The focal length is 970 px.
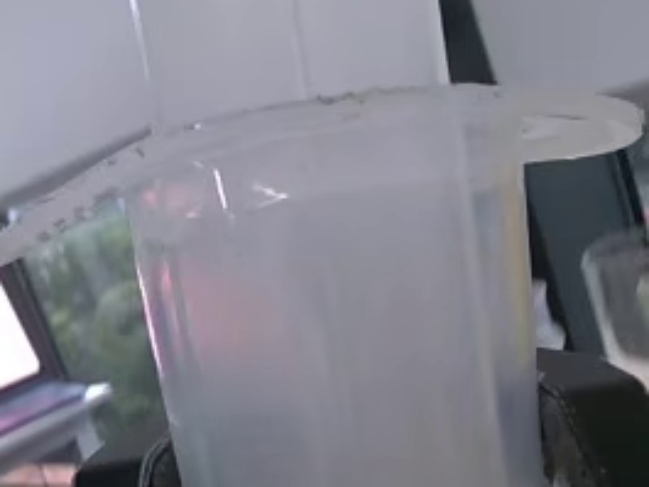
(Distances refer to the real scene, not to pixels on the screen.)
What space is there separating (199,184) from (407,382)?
2.2 centimetres

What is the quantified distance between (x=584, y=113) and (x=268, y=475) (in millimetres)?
38

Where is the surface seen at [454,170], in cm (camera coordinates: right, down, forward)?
(1.0, -0.5, 7.5)

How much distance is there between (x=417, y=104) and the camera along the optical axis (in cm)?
7.4

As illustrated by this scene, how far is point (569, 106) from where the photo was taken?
79 millimetres

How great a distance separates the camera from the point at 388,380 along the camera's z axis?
0.075 meters

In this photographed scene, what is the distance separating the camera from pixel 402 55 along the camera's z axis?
8.3 cm

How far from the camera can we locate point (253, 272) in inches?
2.94

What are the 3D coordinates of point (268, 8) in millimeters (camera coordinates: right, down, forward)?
(-5, -19, 84)

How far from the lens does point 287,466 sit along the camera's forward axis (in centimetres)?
7.6

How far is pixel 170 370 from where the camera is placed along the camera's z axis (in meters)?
0.080

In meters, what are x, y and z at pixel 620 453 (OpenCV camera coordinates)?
(0.022, 0.016, 0.072)

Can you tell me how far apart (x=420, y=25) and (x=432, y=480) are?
1.49 inches

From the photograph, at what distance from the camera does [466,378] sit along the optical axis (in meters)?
0.077

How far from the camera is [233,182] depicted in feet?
0.246

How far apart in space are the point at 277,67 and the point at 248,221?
0.64 inches
